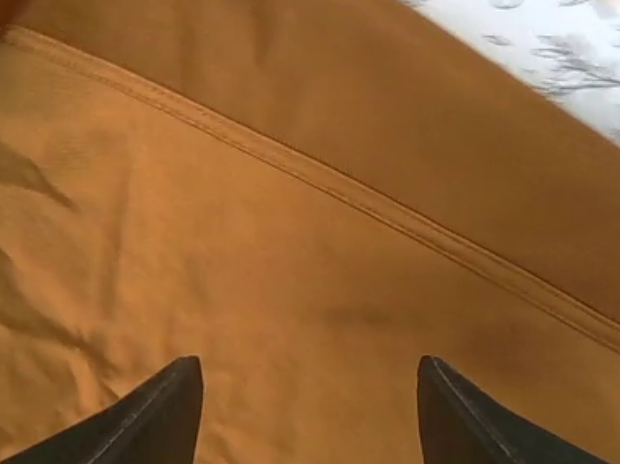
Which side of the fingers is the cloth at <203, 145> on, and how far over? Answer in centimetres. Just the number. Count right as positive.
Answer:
-3.8
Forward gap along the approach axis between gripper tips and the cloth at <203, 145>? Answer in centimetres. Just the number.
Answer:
10.4
